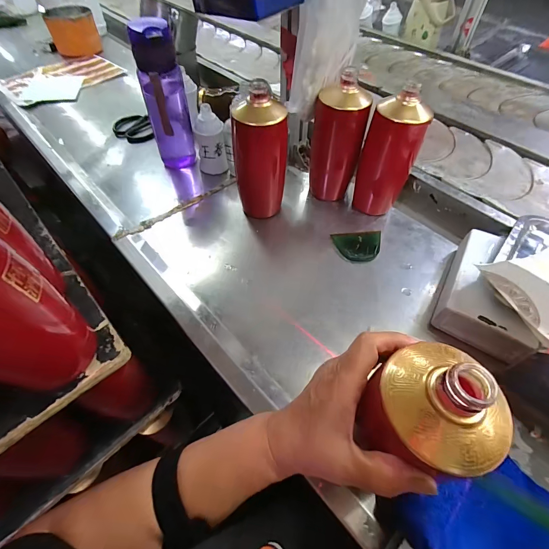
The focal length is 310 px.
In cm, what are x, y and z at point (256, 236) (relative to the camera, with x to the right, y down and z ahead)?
(-3.1, -6.5, 52.3)

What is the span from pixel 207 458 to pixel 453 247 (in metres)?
0.470

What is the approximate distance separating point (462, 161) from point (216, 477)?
655 mm

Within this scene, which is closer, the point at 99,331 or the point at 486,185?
the point at 99,331

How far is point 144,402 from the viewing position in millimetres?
459

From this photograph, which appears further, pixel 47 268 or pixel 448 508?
pixel 47 268

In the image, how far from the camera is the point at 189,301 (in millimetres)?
413

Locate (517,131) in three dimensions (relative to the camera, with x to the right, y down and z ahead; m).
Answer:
(0.488, -0.287, 0.616)

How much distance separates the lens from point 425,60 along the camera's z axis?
2.691ft

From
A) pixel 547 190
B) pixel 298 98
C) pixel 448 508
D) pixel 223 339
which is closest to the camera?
pixel 448 508

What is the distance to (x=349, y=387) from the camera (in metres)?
0.219

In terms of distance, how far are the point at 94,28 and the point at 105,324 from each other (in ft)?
3.337

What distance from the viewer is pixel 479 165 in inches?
22.89

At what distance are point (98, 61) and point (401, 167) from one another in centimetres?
88.6

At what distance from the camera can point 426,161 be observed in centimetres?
59.7

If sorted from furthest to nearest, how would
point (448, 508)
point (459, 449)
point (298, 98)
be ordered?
point (298, 98), point (448, 508), point (459, 449)

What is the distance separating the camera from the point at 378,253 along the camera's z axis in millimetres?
485

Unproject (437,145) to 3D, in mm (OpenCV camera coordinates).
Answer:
(332, -263, 623)

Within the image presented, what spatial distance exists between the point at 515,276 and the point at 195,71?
823mm

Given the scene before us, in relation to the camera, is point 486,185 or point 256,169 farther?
point 486,185

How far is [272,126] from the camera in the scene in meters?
0.426

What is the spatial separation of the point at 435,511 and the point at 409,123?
44.4cm

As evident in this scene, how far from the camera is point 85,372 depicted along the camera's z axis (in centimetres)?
29.6
